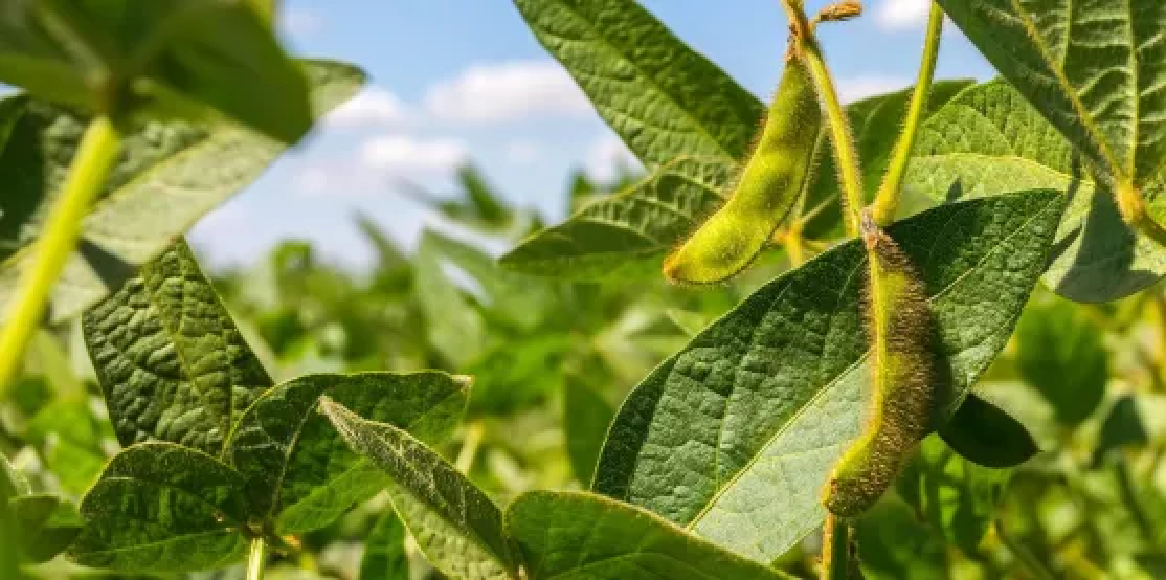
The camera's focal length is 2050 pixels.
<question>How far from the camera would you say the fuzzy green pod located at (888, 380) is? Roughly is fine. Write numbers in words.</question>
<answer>thirty-five centimetres</answer>
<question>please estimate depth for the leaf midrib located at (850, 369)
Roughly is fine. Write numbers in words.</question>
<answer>thirty-six centimetres</answer>
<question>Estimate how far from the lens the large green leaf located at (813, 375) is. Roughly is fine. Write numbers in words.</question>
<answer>thirty-seven centimetres</answer>
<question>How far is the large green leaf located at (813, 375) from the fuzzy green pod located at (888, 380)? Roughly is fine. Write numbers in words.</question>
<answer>two centimetres</answer>
